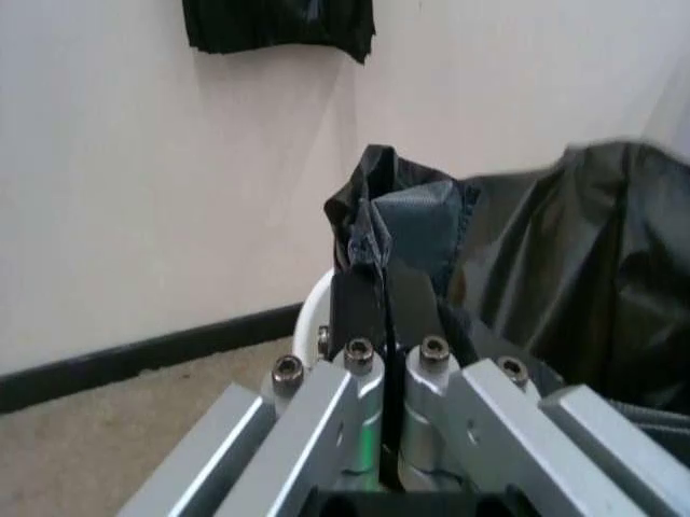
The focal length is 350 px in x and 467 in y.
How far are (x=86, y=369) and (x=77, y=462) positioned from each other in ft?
0.396

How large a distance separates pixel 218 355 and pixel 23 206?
33.1 cm

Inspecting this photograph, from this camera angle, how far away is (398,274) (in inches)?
4.58

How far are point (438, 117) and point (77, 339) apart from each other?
0.676 m

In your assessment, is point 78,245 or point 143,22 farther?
point 78,245

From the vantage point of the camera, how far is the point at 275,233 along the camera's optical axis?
0.609 meters

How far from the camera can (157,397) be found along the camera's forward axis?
23.03 inches

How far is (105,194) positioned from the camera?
1.640ft

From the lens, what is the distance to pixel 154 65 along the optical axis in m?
0.463

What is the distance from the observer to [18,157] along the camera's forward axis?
452 mm

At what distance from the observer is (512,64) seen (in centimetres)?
63.5

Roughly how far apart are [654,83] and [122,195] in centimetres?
106.4

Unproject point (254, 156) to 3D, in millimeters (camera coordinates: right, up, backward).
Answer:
(-139, 123, -550)

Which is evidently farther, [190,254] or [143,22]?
[190,254]

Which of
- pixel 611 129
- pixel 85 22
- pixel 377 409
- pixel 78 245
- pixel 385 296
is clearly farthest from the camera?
pixel 611 129

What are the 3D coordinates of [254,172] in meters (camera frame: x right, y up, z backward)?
(-0.142, 0.105, -0.560)

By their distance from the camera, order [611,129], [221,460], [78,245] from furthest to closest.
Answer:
[611,129], [78,245], [221,460]

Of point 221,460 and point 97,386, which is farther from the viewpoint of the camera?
point 97,386

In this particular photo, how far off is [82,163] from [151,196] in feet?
0.293

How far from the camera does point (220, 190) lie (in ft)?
1.810

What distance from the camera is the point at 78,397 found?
0.583m

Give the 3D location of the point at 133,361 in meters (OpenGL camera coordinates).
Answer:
(-0.368, -0.132, -0.606)

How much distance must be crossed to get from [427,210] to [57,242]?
575mm
